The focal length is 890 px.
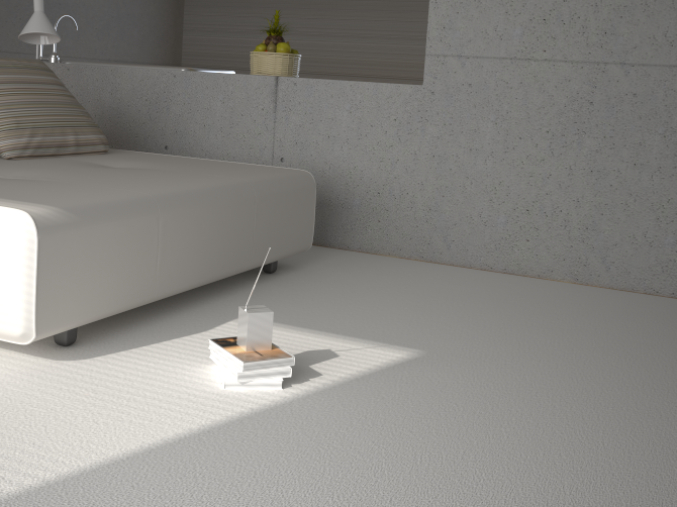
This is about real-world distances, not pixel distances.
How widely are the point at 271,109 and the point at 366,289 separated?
161 centimetres

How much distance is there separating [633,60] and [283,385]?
2773mm

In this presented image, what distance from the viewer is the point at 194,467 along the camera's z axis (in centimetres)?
230

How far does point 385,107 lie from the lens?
5.17 m

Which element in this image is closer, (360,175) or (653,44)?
(653,44)

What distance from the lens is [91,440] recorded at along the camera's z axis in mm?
2410

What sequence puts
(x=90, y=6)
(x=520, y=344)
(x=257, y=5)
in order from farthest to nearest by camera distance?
(x=257, y=5) > (x=90, y=6) > (x=520, y=344)

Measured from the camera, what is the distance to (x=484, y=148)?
4978mm

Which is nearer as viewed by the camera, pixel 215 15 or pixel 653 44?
pixel 653 44

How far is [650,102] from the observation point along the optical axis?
460 centimetres

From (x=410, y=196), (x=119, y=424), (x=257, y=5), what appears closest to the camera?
(x=119, y=424)

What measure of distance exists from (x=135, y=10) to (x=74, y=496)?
26.8ft

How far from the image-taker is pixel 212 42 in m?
10.2

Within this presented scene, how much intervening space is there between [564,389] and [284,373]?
3.17ft

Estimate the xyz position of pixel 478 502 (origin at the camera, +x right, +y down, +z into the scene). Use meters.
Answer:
(0.34, 0.60, 2.23)

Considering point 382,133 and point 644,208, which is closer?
point 644,208

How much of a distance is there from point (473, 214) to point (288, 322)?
1745mm

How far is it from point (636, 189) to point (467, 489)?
112 inches

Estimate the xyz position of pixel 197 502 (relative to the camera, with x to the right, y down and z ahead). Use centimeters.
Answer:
(-33, 57, 212)

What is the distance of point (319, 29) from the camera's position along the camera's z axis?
963 cm

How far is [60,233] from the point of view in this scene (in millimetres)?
2914

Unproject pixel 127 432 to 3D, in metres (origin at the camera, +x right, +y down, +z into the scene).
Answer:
(-0.58, 0.49, 2.48)

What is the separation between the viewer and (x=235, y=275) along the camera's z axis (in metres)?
4.50
